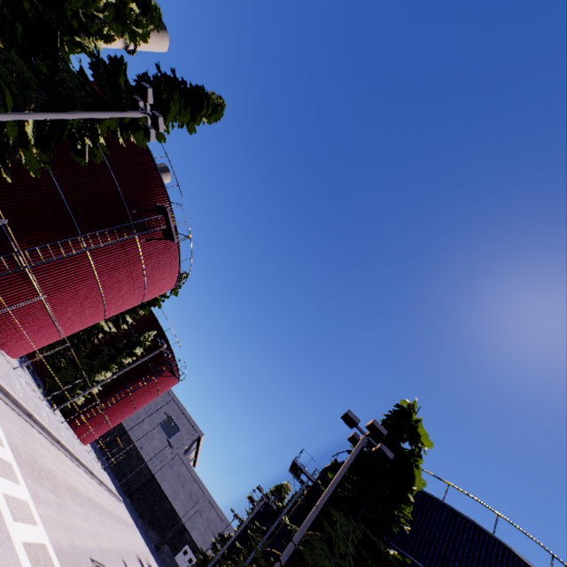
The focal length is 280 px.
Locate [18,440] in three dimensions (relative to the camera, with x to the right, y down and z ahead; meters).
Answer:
(-10.62, 6.29, 11.34)

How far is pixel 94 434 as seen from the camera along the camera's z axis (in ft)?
108

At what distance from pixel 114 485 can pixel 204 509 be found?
1641 centimetres

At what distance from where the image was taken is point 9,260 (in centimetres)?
1533

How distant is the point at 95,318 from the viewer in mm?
22047

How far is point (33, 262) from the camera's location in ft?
52.9

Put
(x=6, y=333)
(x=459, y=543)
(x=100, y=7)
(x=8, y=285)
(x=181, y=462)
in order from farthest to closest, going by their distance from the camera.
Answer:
(x=181, y=462) → (x=6, y=333) → (x=8, y=285) → (x=100, y=7) → (x=459, y=543)

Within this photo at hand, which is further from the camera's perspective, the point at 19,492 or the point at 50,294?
the point at 50,294

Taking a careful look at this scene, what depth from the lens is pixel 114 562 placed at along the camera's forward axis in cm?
1560

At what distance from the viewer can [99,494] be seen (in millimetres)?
24172

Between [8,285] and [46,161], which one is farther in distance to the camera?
[8,285]

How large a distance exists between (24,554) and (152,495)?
61.6 m

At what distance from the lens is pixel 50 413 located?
22484 millimetres

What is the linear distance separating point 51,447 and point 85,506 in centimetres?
390

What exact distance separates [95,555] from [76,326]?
1427cm

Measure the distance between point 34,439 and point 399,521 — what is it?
16757mm

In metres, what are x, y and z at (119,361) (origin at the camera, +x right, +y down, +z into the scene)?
(-16.53, 7.80, 28.52)

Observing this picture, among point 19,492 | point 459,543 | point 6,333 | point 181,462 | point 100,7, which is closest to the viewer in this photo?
point 19,492

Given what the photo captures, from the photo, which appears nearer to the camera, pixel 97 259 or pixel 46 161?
pixel 46 161

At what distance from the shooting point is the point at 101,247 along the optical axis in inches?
727

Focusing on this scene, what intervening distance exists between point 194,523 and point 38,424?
49.3 meters

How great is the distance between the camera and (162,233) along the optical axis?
21.2m

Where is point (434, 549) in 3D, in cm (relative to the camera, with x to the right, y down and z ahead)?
(664, 1169, 1245)
